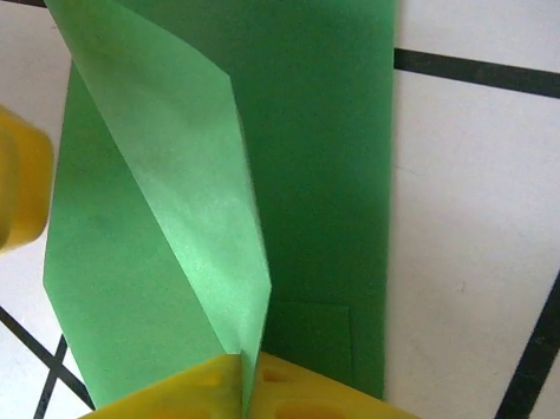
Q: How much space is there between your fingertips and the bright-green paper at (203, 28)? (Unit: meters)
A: 0.081 m.
